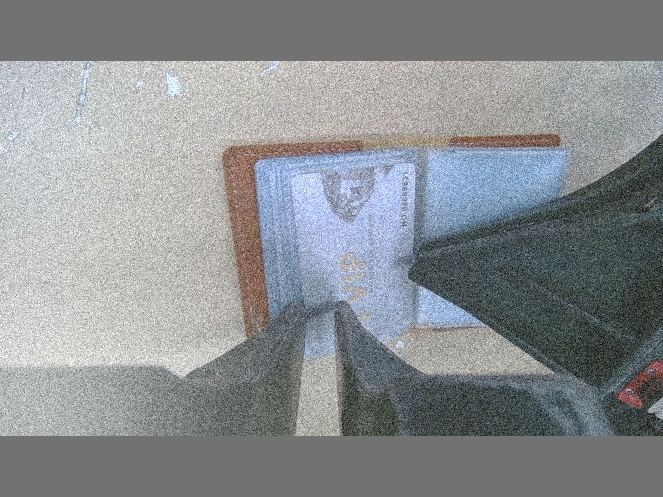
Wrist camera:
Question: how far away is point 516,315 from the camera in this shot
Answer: 5.2 in

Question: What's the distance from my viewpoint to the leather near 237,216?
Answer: 5.5 in

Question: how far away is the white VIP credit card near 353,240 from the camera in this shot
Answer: 5.8 in

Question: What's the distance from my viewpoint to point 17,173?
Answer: 4.5 in

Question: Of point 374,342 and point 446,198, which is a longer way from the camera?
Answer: point 446,198

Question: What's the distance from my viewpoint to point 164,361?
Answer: 5.9 in

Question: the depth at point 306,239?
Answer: 5.6 in

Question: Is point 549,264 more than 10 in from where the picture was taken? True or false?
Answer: false

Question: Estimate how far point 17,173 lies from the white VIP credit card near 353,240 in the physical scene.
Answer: 4.8 in

